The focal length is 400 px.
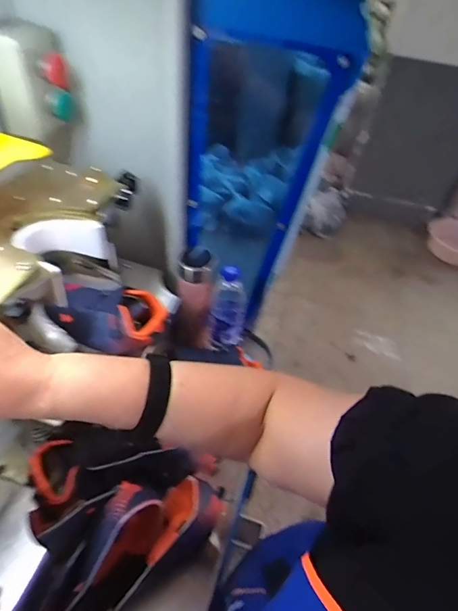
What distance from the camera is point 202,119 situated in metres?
0.576

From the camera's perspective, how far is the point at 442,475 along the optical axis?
0.258m

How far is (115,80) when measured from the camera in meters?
0.546

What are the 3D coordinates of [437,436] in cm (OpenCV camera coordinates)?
(13.8, 8.7, 26.2)

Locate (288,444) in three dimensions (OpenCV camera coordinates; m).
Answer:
(0.052, 0.121, 0.345)

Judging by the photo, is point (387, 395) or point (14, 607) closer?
point (387, 395)

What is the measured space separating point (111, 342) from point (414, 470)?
39.7 centimetres

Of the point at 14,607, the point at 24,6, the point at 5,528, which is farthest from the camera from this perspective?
the point at 24,6

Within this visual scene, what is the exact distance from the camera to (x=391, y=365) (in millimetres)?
1878

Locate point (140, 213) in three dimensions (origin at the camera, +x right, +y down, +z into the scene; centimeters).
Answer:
(-15.8, -16.4, 70.5)

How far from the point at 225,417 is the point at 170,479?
0.307 m

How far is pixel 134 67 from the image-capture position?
1.705 feet

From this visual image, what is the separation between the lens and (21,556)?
17.04 inches

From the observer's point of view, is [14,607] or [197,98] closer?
[14,607]

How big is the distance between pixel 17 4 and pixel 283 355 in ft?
5.460

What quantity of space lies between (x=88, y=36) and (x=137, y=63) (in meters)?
0.076

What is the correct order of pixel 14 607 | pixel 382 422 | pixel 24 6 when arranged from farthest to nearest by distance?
pixel 24 6 > pixel 14 607 > pixel 382 422

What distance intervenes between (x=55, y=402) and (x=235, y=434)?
6.20 inches

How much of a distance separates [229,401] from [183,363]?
0.063 metres

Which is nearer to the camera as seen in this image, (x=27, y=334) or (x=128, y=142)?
(x=27, y=334)

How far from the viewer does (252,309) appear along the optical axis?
0.797 m

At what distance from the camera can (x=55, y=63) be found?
0.525 metres

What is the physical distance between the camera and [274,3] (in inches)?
21.10
